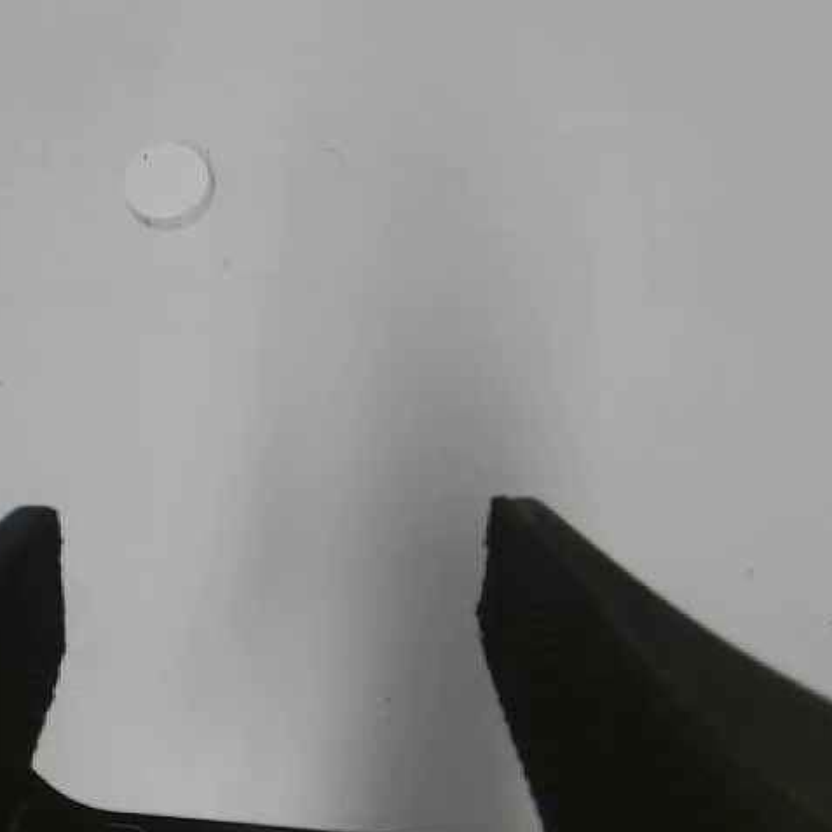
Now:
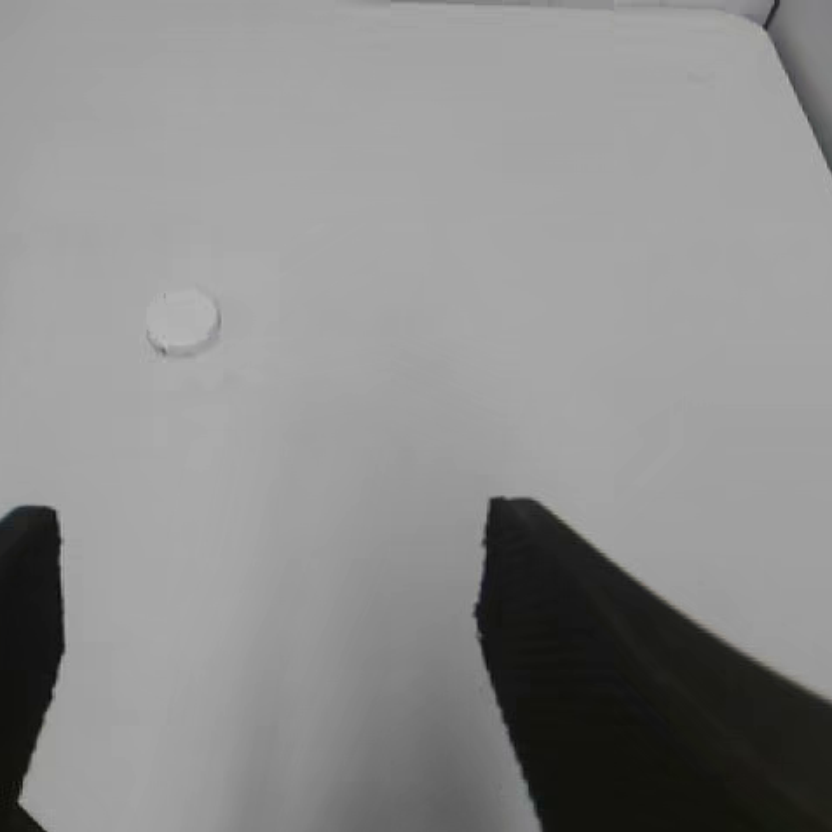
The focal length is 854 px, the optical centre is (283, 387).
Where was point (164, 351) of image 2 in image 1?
[148, 223]
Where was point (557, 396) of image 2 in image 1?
[612, 282]
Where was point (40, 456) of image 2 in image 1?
[9, 357]
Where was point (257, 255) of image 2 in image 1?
[257, 91]
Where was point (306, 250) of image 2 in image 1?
[317, 83]
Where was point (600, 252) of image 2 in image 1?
[681, 85]
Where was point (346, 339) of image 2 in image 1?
[363, 206]
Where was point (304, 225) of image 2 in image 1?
[315, 48]
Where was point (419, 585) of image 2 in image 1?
[439, 515]
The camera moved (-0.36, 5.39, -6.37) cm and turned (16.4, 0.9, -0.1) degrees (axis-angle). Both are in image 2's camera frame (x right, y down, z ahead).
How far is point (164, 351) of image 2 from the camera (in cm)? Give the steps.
In image 1: (148, 223)
Lens distortion: small
With the camera's turn undone = (148, 223) rotated by (-16.4, -0.9, 0.1) degrees = (136, 469)
Parallax in y = 469 - 351 = 118 px
Pixels from centre = 469 - 387 = 82 px
Depth = (focal length × move down - pixels from centre × move ahead) / parallax = (854 × 5.39 - 82 × (-6.37)) / 118 = (4603.06 - (-522.34)) / 118 = 5125.4 / 118 = 43.4 cm
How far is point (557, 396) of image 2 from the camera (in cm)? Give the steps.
In image 1: (612, 282)
Lens distortion: small
With the camera's turn undone = (612, 282) rotated by (-16.4, -0.9, 0.1) degrees = (599, 529)
Parallax in y = 529 - 396 = 133 px
Pixels from centre = 529 - 387 = 142 px
Depth = (focal length × move down - pixels from centre × move ahead) / parallax = (854 × 5.39 - 142 × (-6.37)) / 133 = (4603.06 - (-904.54)) / 133 = 5507.6 / 133 = 41.4 cm
